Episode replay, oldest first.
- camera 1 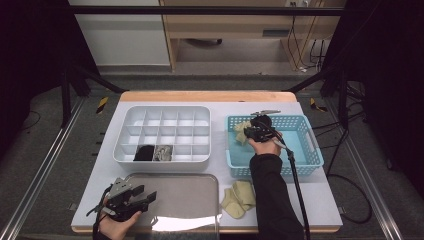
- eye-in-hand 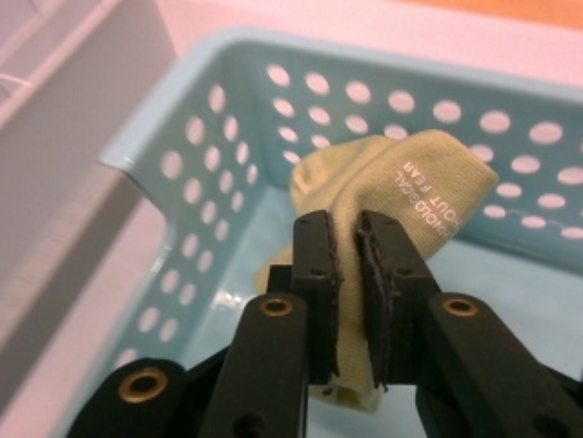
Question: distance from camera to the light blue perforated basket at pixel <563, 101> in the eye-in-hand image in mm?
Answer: Depth: 107 mm.

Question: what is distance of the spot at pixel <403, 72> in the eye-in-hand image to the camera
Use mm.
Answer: About 121 mm.

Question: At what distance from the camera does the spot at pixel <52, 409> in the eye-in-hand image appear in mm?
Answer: Close to 167 mm.

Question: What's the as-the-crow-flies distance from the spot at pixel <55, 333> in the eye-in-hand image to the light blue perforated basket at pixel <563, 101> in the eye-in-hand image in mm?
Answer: Best guess: 152 mm.

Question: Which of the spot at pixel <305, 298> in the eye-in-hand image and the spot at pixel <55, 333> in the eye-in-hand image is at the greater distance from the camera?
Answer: I'd go with the spot at pixel <55, 333> in the eye-in-hand image.

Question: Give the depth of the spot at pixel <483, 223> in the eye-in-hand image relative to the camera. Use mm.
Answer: It's about 164 mm away.

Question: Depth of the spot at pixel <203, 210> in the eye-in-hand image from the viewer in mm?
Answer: Maybe 153 mm.

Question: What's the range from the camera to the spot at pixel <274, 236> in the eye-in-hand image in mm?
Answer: The spot at pixel <274, 236> in the eye-in-hand image sits about 188 mm away.

